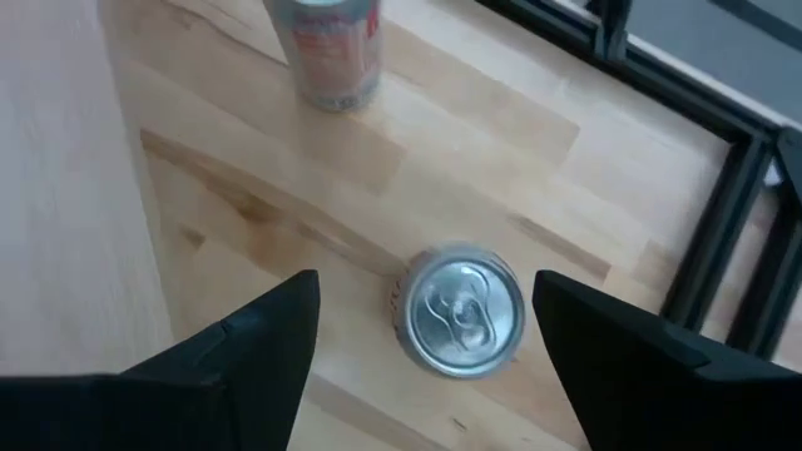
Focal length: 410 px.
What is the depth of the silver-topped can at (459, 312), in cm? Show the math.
True size ≈ 5.8 cm
Opposite edges: (450, 246), (468, 378)
Apparent size = sqrt((468 - 450)^2 + (378 - 246)^2) = 133 px
Depth = focal length * true size / apparent size = 410 * 5.8 / 133 = 17.9 cm
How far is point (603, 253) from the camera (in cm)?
31.1
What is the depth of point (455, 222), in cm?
30.9
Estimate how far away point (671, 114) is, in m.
0.331
